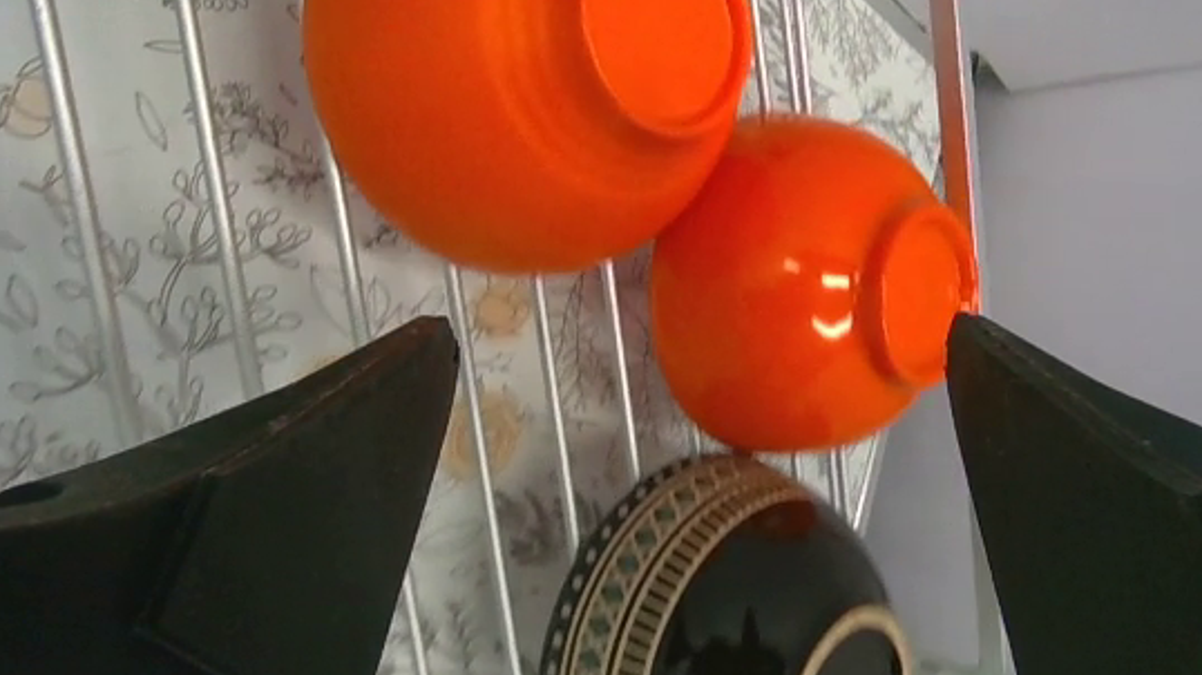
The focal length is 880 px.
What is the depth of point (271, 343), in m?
0.224
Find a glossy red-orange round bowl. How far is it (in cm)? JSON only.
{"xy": [812, 278], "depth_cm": 23.1}
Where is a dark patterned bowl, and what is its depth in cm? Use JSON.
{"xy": [722, 620], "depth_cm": 21.3}
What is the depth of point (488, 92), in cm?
16.9
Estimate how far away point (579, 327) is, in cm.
29.2
